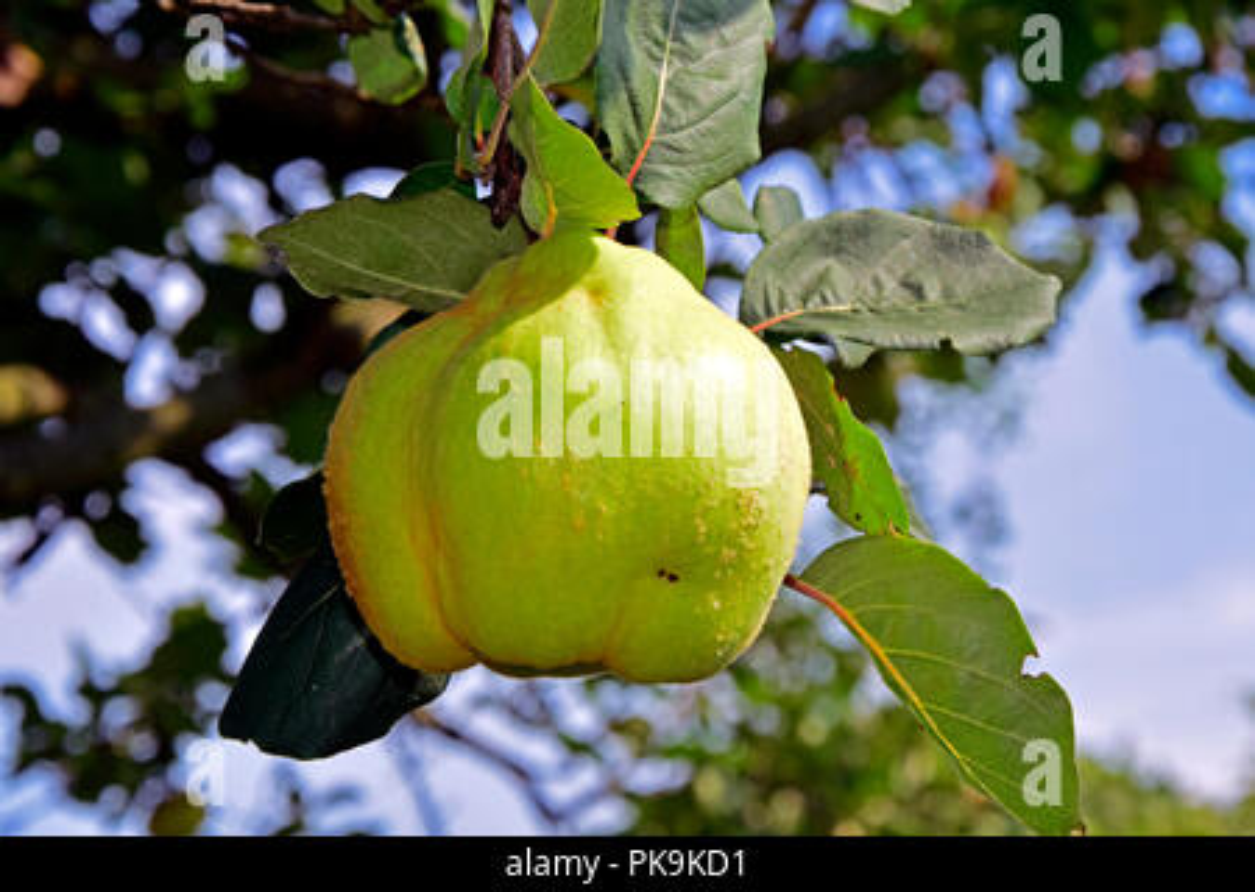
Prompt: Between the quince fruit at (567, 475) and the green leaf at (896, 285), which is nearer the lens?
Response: The quince fruit.

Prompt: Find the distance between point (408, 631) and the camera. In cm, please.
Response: 39cm.

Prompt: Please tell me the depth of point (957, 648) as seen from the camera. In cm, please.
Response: 42cm.

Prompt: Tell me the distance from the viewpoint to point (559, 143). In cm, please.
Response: 38cm.

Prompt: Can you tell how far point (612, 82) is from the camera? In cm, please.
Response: 40cm.

